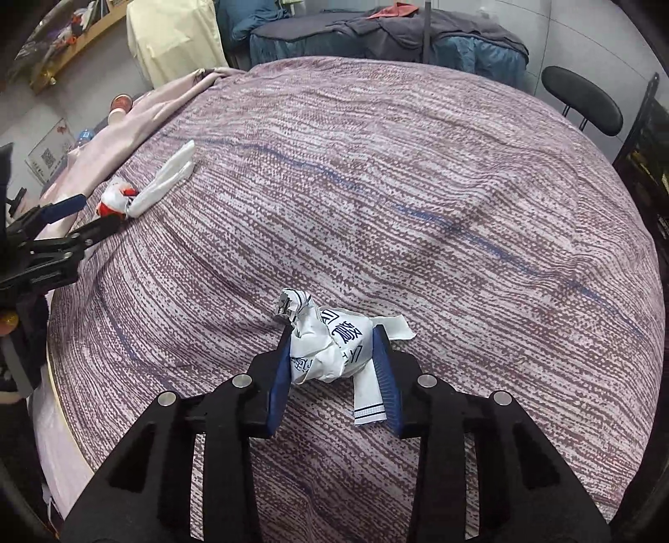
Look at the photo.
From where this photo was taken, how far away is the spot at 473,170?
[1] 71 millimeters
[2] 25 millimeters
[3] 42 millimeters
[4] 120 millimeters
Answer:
4
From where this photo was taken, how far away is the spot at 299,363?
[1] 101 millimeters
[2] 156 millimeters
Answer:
1
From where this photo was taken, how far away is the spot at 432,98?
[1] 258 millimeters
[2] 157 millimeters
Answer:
2
